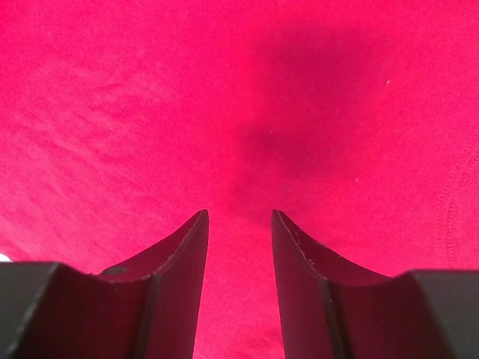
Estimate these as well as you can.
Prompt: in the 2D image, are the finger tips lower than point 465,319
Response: no

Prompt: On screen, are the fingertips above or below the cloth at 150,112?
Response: below

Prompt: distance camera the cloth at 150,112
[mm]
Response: 181

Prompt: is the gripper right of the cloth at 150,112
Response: yes

